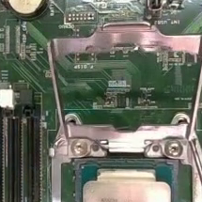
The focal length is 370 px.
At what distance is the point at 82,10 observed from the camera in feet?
0.64

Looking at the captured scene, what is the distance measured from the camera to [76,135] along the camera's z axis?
18.9 cm

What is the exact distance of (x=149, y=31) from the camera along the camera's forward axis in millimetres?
184

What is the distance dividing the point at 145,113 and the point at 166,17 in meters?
0.05

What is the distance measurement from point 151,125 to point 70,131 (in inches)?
1.62

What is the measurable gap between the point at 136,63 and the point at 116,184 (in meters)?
0.06

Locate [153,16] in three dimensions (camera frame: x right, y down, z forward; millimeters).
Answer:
(27, -43, 191)

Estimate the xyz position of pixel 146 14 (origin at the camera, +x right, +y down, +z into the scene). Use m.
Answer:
(0.023, -0.044, 0.192)

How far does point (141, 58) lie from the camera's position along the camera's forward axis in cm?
19.1

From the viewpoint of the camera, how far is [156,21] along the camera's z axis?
18.5 centimetres

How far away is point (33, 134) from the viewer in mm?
191

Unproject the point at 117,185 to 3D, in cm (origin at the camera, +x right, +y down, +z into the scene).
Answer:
(0.8, 4.1, 18.3)

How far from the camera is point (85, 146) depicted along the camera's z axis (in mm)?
187

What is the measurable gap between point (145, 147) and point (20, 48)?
0.270ft

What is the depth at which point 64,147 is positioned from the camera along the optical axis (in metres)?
0.19

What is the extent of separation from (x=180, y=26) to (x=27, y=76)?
0.08 metres

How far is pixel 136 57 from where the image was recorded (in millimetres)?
191
